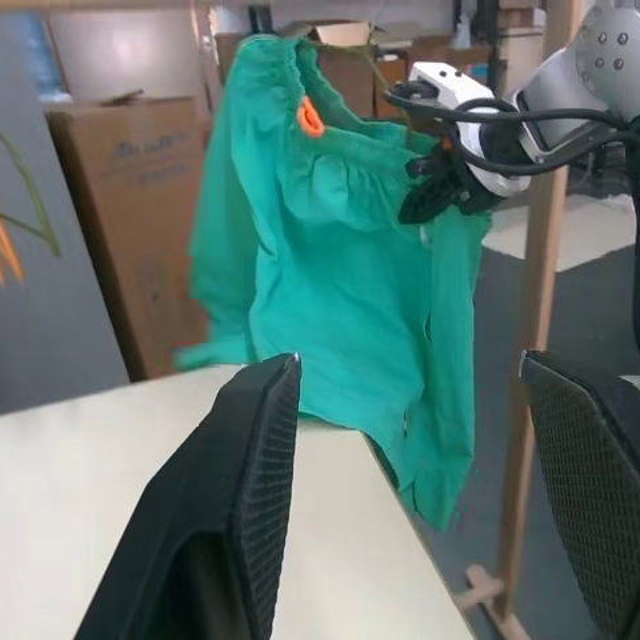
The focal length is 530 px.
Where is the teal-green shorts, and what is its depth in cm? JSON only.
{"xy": [344, 295], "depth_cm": 50.0}
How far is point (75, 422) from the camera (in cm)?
46.0
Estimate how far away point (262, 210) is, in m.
0.455
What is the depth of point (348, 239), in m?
0.480
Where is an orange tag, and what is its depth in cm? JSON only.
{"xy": [306, 119], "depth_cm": 43.6}
